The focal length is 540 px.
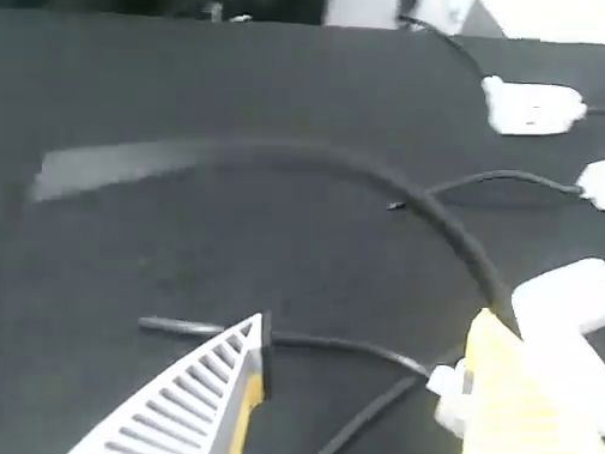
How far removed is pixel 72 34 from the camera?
1.271 ft

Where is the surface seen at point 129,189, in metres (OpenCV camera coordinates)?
(-0.093, -0.020, 0.294)

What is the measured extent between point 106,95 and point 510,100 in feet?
0.86

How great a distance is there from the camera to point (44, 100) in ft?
1.10

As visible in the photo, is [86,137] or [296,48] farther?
[296,48]

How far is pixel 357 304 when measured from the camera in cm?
26.5

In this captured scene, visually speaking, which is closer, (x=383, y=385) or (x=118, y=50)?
(x=383, y=385)

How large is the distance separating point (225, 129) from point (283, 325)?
0.14 m

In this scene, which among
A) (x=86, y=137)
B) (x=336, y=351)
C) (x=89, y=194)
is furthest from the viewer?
(x=86, y=137)

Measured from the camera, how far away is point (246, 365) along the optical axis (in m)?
0.11

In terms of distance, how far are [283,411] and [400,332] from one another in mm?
69

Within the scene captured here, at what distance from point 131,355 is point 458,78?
316mm

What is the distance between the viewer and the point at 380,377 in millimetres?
240

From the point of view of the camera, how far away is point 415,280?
11.02 inches

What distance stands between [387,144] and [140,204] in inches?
6.29

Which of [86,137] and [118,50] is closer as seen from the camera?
[86,137]

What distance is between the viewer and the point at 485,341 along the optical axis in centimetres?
10.6

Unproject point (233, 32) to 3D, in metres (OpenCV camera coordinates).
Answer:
(-0.053, -0.148, 0.418)

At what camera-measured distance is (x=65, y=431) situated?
206 millimetres

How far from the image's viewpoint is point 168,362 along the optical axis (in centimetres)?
23.1

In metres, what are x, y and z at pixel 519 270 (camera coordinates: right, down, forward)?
(0.117, 0.023, 0.295)

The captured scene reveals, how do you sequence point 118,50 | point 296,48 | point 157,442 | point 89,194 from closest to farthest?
point 157,442
point 89,194
point 118,50
point 296,48

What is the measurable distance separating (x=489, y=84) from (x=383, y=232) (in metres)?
0.17
